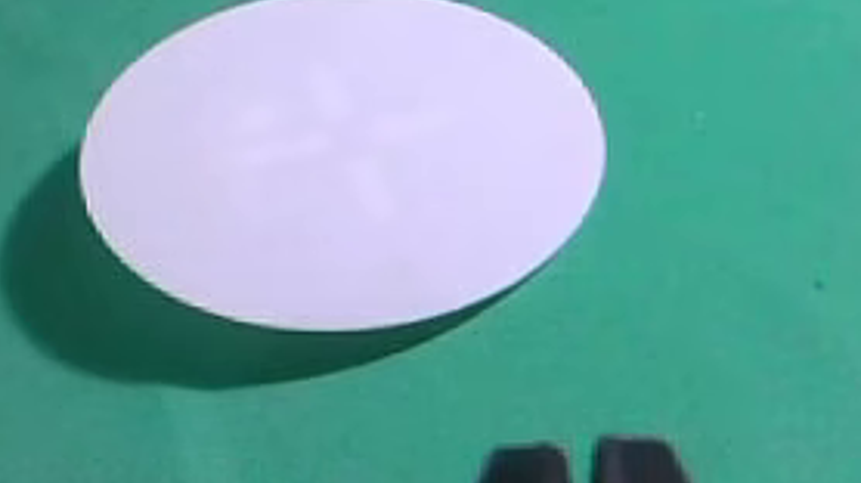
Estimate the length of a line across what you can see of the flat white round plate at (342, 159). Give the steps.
True span ≈ 11.8 cm
Opposite edges: (82, 159), (605, 159)
Span in the image = 605 - 82 = 523 px
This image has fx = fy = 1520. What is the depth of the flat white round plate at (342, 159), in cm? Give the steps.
Depth = focal length · true span / span in the image = 1520 · 11.8 / 523 = 34.3 cm
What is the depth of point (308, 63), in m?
0.37
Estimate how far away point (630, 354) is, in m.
0.30
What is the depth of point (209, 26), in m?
0.38
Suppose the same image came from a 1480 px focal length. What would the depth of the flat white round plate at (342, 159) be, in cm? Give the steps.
Depth = focal length · true span / span in the image = 1480 · 11.8 / 523 = 33.4 cm
